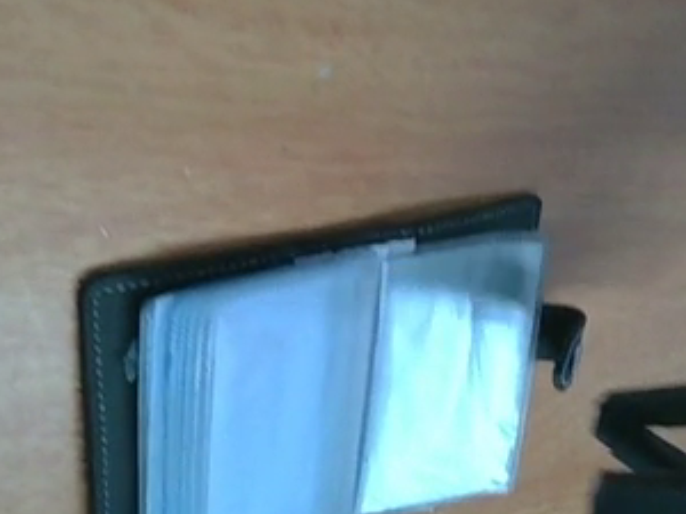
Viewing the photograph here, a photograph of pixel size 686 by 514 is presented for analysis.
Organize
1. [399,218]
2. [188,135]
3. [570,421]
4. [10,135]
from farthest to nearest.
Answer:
[570,421] → [399,218] → [188,135] → [10,135]

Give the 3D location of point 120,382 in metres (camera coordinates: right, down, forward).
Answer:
(-0.052, 0.029, 0.207)

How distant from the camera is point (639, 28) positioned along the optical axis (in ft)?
0.983

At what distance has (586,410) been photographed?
36.4 cm

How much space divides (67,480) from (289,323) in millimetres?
66

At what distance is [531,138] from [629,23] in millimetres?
54

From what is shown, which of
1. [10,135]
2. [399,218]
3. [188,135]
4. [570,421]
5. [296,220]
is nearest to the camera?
[10,135]

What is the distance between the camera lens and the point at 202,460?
220 millimetres

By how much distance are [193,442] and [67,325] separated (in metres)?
0.043

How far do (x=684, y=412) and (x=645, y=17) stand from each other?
133 millimetres

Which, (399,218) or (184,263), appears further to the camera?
(399,218)

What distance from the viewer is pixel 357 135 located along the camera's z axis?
0.774ft

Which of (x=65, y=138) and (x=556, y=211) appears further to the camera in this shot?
(x=556, y=211)

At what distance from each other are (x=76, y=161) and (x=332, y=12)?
7.3 centimetres

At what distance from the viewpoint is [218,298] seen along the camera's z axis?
20.9cm

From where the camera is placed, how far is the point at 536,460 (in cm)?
35.2

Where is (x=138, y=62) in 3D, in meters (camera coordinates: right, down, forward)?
(-0.043, -0.041, 0.189)

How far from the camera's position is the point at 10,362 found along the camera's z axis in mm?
192

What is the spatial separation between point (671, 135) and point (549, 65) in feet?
0.273

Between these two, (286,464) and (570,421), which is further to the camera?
(570,421)

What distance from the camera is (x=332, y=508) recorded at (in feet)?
0.853

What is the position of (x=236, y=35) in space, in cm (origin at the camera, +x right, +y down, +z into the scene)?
(-2.4, -5.0, 20.2)

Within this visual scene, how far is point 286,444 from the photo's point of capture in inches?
9.37
